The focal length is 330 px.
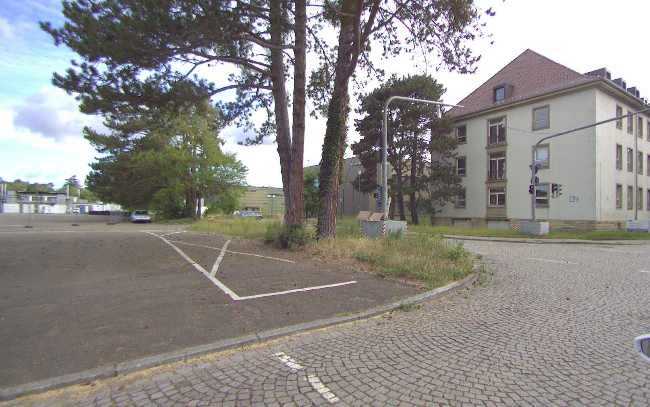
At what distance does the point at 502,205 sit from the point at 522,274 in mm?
28754

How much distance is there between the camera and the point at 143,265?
7965 millimetres

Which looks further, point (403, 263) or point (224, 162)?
point (224, 162)

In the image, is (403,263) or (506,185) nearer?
(403,263)

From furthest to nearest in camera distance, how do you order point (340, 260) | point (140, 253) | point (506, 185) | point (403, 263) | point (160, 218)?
point (160, 218), point (506, 185), point (140, 253), point (340, 260), point (403, 263)

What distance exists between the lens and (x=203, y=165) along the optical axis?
139 ft

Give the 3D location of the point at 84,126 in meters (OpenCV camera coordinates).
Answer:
(-28.66, -9.02, 39.23)

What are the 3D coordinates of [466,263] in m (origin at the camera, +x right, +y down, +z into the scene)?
(3.63, 1.44, 8.69)

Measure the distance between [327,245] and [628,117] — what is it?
125 feet

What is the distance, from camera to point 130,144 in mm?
42634

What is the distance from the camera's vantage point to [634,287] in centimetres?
685

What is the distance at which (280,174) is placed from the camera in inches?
501

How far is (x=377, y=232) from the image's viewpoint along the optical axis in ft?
44.8

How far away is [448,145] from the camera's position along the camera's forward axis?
110 ft

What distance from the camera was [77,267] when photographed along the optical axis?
7594mm

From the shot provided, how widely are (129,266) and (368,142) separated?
31617 millimetres

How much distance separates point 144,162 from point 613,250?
4142cm

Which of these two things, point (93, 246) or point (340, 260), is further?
point (93, 246)

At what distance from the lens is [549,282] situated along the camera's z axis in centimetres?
733

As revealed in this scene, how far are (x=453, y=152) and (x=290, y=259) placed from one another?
29.4 m

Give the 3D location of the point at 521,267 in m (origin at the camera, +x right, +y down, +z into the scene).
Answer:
(5.36, 1.63, 9.21)

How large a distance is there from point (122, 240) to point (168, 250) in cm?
322

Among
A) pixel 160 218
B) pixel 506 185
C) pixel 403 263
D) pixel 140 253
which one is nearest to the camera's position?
pixel 403 263
